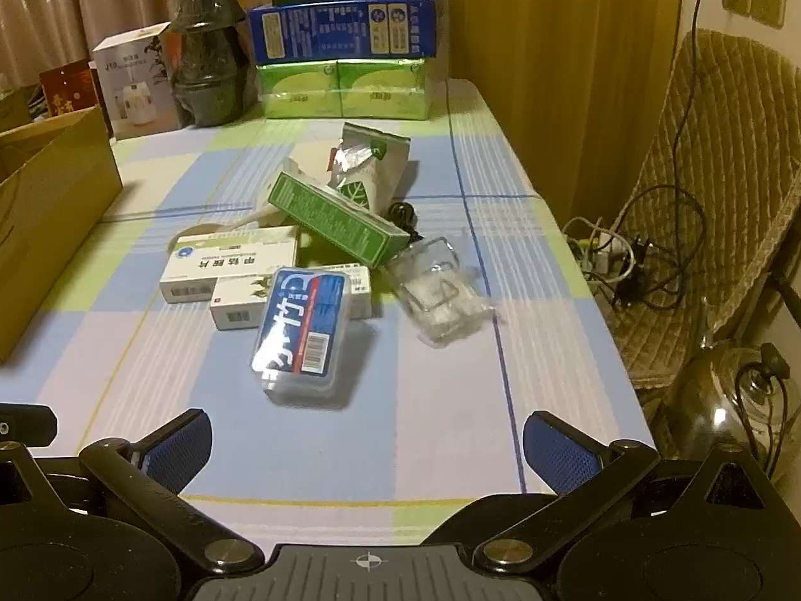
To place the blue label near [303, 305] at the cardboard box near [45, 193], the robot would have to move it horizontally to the left in the image.
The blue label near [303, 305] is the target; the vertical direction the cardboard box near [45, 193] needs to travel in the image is down.
